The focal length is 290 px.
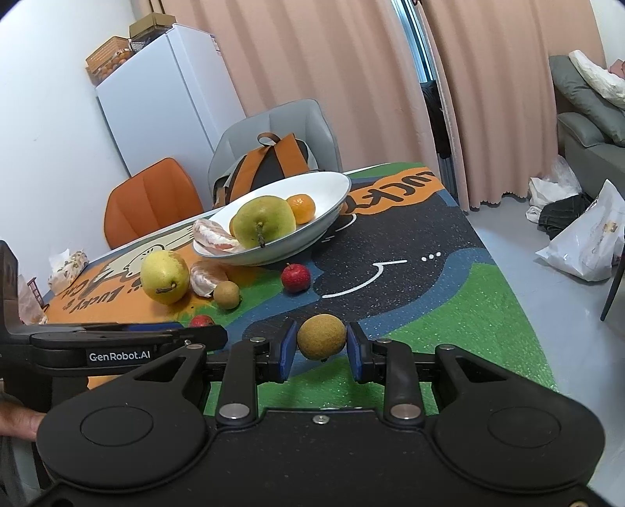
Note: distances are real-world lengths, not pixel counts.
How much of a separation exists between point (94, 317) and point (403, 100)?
154.4cm

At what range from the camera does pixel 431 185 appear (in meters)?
0.350

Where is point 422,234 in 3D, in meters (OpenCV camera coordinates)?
(0.096, -0.021, 0.264)

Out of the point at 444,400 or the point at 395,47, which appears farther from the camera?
the point at 395,47

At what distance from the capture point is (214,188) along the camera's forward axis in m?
0.899

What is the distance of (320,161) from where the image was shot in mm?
782

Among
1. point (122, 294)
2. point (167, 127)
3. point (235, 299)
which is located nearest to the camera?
point (235, 299)

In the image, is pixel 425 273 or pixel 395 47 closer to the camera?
pixel 425 273

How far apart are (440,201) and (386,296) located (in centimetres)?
15.9

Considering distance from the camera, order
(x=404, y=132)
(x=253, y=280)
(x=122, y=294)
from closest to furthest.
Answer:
(x=253, y=280), (x=122, y=294), (x=404, y=132)

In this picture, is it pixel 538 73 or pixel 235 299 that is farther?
pixel 538 73

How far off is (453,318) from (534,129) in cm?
179.3

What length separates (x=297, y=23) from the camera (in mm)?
1135

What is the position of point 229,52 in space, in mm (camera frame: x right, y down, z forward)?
(-498, -1116, 1241)

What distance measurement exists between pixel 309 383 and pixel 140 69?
4.557 ft

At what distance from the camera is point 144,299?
0.342 m

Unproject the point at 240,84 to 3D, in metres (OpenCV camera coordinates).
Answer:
(-0.443, -0.943, 1.345)

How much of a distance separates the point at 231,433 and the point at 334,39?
1611 millimetres

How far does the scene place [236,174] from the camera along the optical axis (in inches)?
33.42

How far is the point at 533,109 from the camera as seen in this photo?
1194 millimetres

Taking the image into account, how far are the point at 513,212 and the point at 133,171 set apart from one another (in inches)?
81.89

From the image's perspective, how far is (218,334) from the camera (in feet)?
0.593

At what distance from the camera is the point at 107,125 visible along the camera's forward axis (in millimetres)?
1042
